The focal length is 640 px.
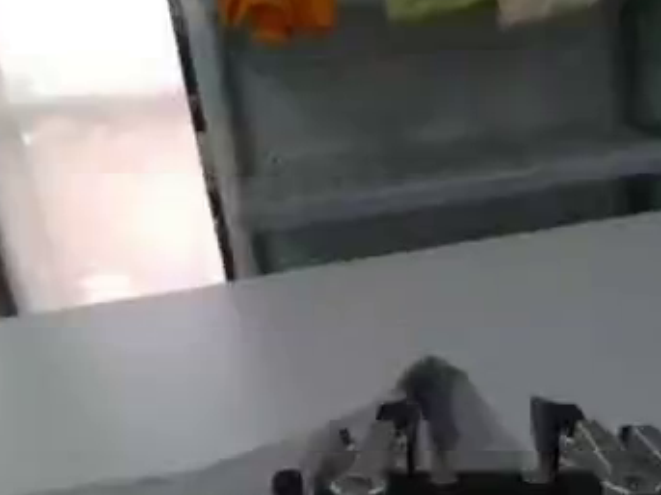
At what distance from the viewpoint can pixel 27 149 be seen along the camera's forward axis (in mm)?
1684

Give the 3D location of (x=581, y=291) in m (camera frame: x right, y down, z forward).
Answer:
(0.197, 0.035, 0.475)

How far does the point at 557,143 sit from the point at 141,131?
1.006 m

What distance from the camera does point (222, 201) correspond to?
102.3 centimetres

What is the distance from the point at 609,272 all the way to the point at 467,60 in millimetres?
1036

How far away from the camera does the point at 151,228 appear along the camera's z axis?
5.693ft

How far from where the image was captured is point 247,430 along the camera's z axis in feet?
1.252

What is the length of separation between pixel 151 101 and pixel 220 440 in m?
1.388

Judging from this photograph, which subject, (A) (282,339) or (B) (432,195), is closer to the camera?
(A) (282,339)

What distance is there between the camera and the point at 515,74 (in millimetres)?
1444

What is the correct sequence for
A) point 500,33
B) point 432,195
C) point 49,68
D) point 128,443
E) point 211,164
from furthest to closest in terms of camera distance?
1. point 49,68
2. point 500,33
3. point 432,195
4. point 211,164
5. point 128,443

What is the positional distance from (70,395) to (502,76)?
124.6cm

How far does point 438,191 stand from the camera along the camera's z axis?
1.121 metres

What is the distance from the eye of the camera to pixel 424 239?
1.519 metres

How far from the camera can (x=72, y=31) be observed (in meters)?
1.593

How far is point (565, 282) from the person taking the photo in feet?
1.636

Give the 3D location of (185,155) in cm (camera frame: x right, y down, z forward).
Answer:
(-35.1, -23.1, 166.7)

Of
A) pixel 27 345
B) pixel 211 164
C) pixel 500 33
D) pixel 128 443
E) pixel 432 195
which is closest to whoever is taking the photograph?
pixel 128 443

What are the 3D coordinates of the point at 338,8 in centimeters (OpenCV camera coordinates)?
(1.6, -38.8, 104.4)

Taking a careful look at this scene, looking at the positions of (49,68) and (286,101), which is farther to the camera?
(49,68)

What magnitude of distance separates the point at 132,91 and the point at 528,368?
4.749 feet

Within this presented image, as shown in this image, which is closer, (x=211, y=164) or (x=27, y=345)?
(x=27, y=345)

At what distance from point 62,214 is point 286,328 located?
1.391 metres
